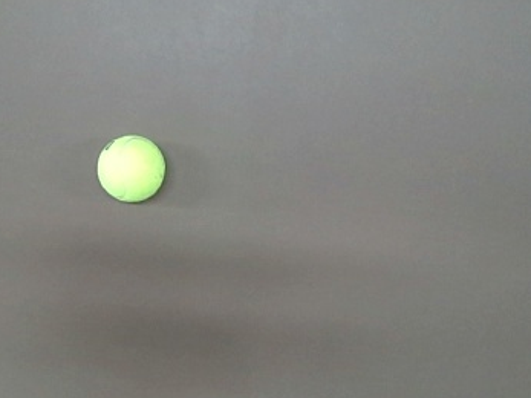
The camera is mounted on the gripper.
depth from camera for the tennis ball

Roughly 56.3 centimetres

Tell me the width of the tennis ball in the real world.

Roughly 6.3 centimetres

